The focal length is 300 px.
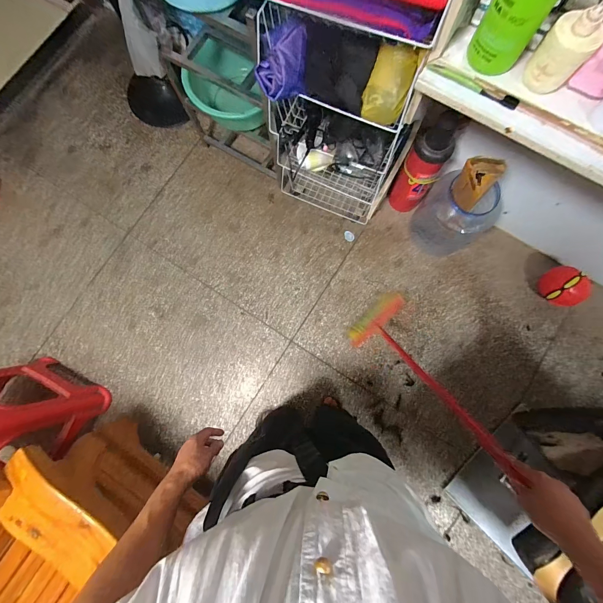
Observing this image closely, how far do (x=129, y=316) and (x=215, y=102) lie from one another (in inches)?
36.92

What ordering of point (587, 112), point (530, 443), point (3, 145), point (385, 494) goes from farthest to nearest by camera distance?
point (3, 145) > point (530, 443) > point (587, 112) > point (385, 494)

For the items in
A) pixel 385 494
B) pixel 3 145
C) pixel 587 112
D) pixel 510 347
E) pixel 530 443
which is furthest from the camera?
pixel 3 145

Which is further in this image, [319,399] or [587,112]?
[319,399]

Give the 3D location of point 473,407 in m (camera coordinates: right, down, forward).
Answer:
(0.683, 0.422, 1.186)

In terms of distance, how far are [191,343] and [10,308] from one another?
0.836 metres

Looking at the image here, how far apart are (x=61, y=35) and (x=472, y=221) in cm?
223.1

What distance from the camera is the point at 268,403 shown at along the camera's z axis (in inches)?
48.00

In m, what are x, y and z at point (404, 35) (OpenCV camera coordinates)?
(0.199, -0.512, 0.576)

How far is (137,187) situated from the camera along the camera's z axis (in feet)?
4.568

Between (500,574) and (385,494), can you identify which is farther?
(500,574)

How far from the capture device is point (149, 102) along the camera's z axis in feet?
4.782

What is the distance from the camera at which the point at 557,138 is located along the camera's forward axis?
55.6 cm

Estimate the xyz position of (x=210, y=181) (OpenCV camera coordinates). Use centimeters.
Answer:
(-42.0, -55.5, 138.3)

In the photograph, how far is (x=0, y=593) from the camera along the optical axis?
2.884ft

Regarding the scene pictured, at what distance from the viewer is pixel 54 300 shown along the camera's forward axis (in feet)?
4.309

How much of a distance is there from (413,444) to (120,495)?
1.052 meters

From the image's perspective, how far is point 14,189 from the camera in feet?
4.607

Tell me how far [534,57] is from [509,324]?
0.995m

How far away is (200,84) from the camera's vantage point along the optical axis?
110.0 cm

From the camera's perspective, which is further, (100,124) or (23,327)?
(100,124)

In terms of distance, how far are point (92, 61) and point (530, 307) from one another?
2.374 m

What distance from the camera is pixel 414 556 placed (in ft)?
0.661
